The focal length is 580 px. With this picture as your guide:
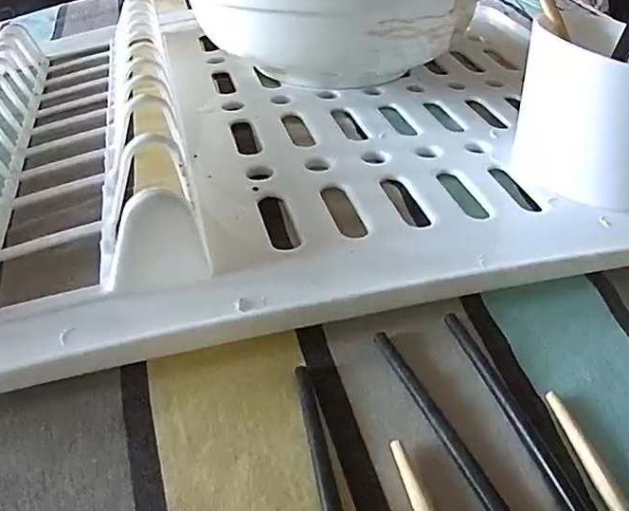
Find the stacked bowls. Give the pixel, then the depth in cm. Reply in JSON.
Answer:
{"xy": [338, 2], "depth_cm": 22.0}

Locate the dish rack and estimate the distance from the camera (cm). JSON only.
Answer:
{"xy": [433, 277], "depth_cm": 16.4}

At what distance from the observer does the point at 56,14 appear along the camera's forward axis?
0.429 metres

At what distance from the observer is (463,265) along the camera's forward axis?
17.5cm

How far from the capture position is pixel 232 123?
257 millimetres

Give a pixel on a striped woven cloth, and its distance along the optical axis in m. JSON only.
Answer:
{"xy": [35, 466], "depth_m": 0.133}

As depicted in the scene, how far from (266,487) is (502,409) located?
6.6 cm

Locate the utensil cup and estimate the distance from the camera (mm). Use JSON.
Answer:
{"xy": [603, 125], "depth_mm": 185}

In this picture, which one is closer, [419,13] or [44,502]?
[44,502]

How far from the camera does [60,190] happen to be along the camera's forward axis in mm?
215

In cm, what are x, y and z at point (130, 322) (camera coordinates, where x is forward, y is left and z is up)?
(15.4, 5.0, -1.7)

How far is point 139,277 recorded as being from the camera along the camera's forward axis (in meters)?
0.164

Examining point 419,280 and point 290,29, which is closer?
point 419,280

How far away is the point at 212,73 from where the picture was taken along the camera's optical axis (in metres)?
0.302

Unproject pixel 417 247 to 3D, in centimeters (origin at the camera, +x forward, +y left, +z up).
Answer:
(18.3, -3.2, 0.3)

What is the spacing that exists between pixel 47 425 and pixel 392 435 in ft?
0.306

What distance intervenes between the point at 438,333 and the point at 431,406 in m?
0.027

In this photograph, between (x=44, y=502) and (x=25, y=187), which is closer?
(x=44, y=502)

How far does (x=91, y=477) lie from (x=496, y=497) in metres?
0.101

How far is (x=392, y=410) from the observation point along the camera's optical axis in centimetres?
14.7

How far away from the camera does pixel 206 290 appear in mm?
165
